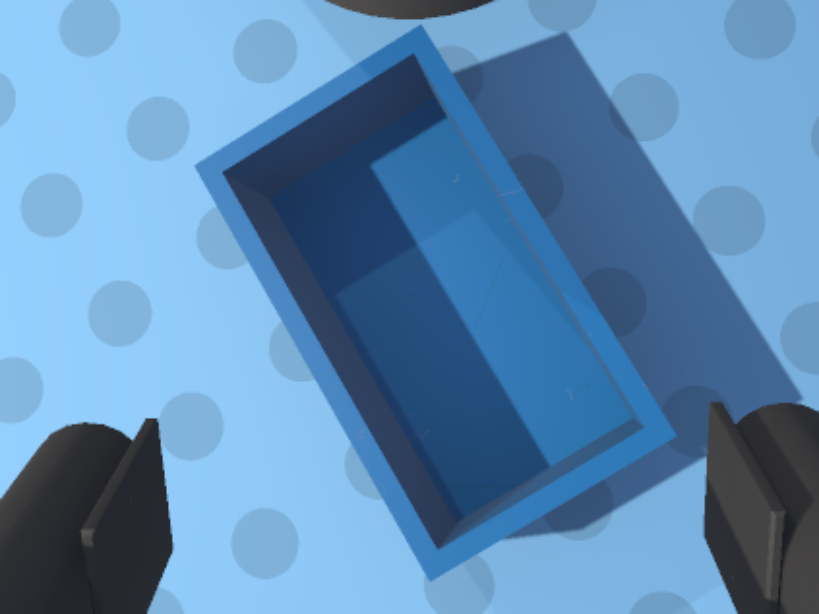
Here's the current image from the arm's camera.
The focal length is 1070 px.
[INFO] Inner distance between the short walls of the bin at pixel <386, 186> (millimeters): 116
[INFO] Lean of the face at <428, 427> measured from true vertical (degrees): 90
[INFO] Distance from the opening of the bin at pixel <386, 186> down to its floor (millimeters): 47
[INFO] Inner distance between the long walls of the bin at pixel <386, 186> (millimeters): 61
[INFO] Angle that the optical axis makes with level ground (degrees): 81
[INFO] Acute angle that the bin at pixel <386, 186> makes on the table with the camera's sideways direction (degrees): 59
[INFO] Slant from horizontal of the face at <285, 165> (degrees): 90
